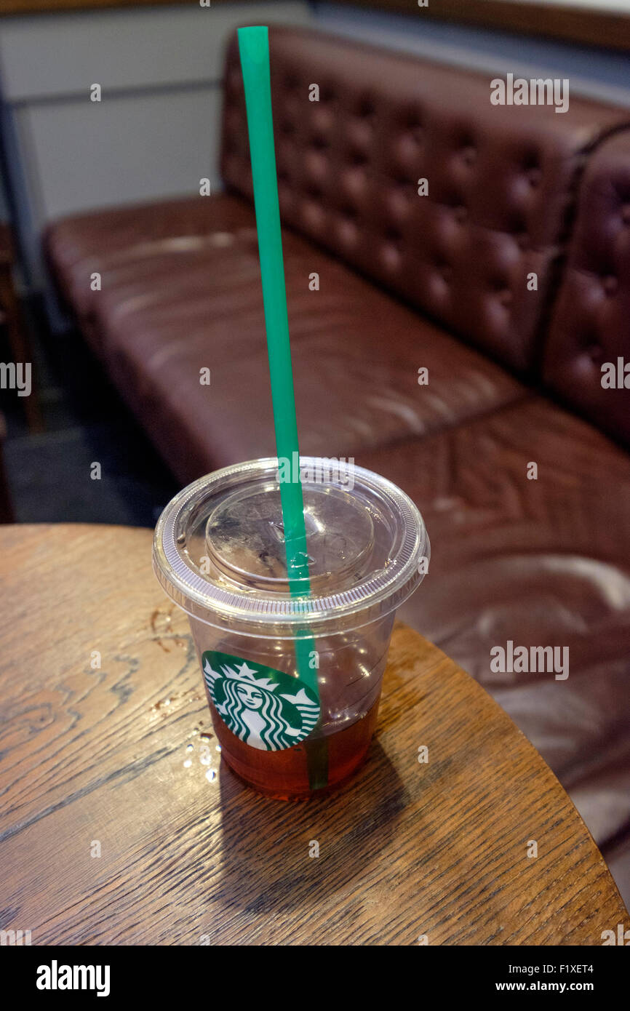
Estimate how far from the lens the green straw is.
(A) 384 mm (B) 996 mm (C) 619 mm
Answer: (A) 384 mm
what depth is the cup lid at (252, 548) at
(A) 420 mm (B) 703 mm
Answer: (A) 420 mm
How far off is the cup lid at (252, 548) from the green straw at (281, 347)?
(A) 29 mm (B) 76 mm (C) 47 mm
Answer: (B) 76 mm
